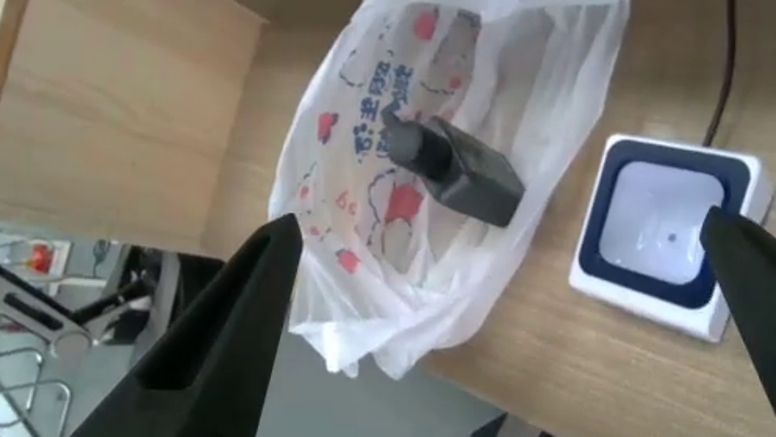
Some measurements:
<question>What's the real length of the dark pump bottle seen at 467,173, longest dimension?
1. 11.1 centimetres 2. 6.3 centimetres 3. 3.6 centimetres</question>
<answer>1</answer>
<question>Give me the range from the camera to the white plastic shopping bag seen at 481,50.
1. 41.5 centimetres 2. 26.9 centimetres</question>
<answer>1</answer>
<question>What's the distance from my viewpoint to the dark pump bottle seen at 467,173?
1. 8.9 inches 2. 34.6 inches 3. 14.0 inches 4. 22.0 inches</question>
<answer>3</answer>
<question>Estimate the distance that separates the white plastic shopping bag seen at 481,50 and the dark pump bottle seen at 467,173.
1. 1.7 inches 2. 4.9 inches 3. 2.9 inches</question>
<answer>2</answer>
